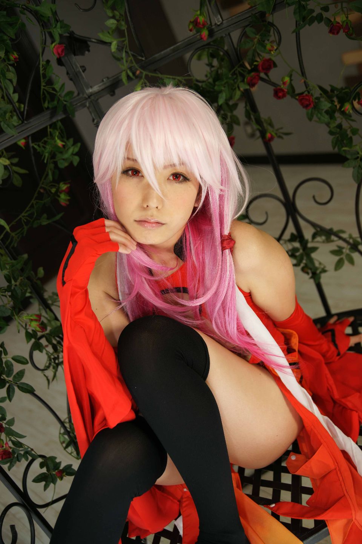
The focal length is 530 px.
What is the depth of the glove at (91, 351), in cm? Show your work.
Edges: (81, 226), (103, 429)
Real size ~ 31.4 cm
Size in the image = sqrt((103 - 81)**2 + (429 - 226)**2) = 204 px
Distance from the camera = focal length * real size / size in the image = 530 * 31.4 / 204 = 81.6 cm
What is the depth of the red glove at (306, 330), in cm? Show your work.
Edges: (275, 323), (348, 348)
Real size ~ 15.1 cm
Size in the image = sqrt((348 - 275)**2 + (348 - 323)**2) = 77 px
Distance from the camera = focal length * real size / size in the image = 530 * 15.1 / 77 = 103.9 cm
